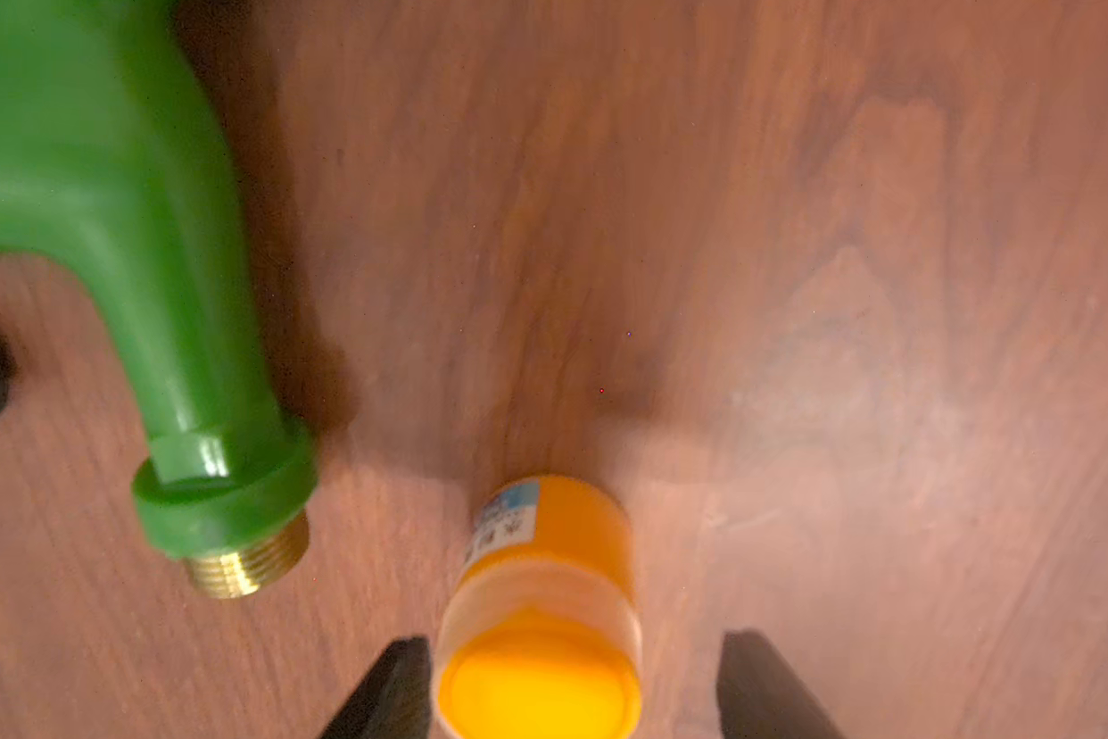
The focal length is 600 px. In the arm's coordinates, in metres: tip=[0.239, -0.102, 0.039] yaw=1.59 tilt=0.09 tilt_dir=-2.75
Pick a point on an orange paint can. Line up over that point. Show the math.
Orange paint can: pixel (539, 682)
Going straight down, the gripper lands at: (582, 649)
Error right in the image ~ -0.006 m
Error up in the image ~ 0.004 m
Image right, in the arm's axes = (cos(yaw), sin(yaw)) = (cos(1.59), sin(1.59)) = (-0.019, 1.000)
Image up, in the arm's axes = (-sin(yaw), cos(yaw)) = (-1.000, -0.019)
Move = error right * image right + error up * image up = -0.006 * (-0.019, 1.000) + 0.004 * (-1.000, -0.019) = (-0.004, -0.006) m
Goal = tip + move = (0.239, -0.102) + (-0.004, -0.006) = (0.235, -0.108) m
Length of the move = sqrt((-0.004)**2 + (-0.006)**2) = 0.007 m
Lined up to begin with (within 0.02 m)? 0.007 < 0.02, so yes
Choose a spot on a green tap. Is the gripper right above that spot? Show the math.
Green tap: pixel (43, 136)
Going straight down, the gripper lands at: (582, 649)
Error right in the image ~ -0.066 m
Error up in the image ~ 0.073 m
Image right, in the arm's axes = (cos(yaw), sin(yaw)) = (cos(1.59), sin(1.59)) = (-0.019, 1.000)
Image up, in the arm's axes = (-sin(yaw), cos(yaw)) = (-1.000, -0.019)
Move = error right * image right + error up * image up = -0.066 * (-0.019, 1.000) + 0.073 * (-1.000, -0.019) = (-0.072, -0.067) m
Goal = tip + move = (0.239, -0.102) + (-0.072, -0.067) = (0.167, -0.169) m
Length of the move = sqrt((-0.072)**2 + (-0.067)**2) = 0.098 m
Lined up (within 0.02 m)? 0.098 >= 0.02, so no
